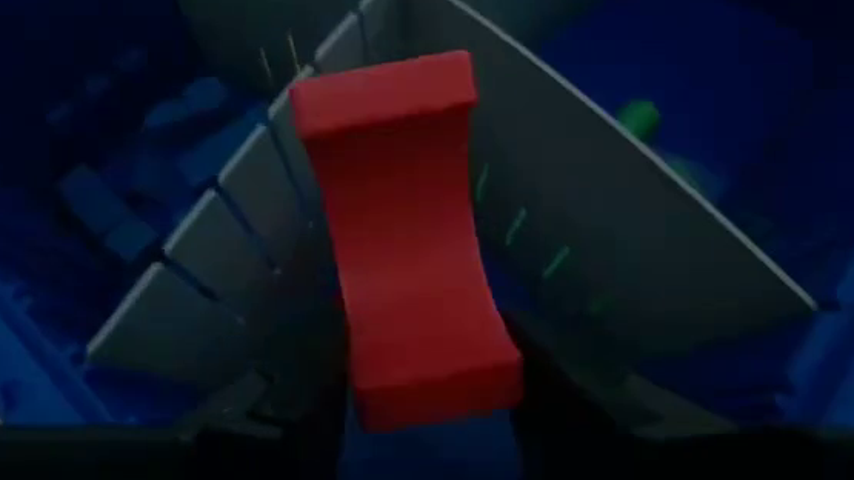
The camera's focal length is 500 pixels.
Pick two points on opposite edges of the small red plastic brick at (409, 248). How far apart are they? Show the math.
Actual size ~ 6.4 cm
Edge pixels: (379, 65), (439, 422)
Size in the image = sqrt((439 - 379)**2 + (422 - 65)**2) = 362 px
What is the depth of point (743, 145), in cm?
37.7
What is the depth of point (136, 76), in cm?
37.2
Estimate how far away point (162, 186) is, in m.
0.38
